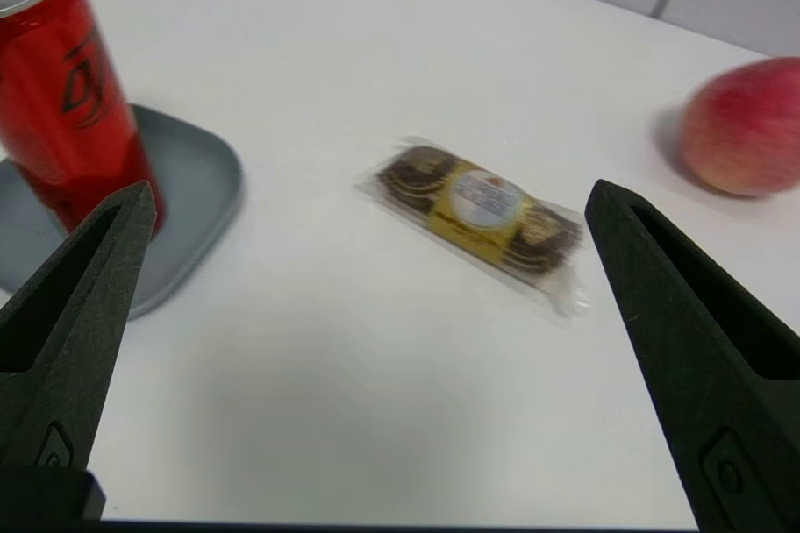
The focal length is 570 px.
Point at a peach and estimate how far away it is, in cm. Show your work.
Position in the image: (762, 124)
Opposite edges: (746, 198), (777, 58)
Apparent size = √((777 − 746)² + (198 − 58)²) = 143 px
Real size ≈ 7.7 cm
Distance = focal length × real size / apparent size = 570 × 7.7 / 143 = 30.7 cm
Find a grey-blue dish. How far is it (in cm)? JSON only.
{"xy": [192, 177], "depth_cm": 33.7}
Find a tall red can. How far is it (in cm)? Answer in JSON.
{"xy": [32, 81], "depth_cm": 20.4}
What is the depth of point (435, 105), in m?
0.39
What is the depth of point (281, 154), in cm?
35.6
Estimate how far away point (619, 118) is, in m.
0.38
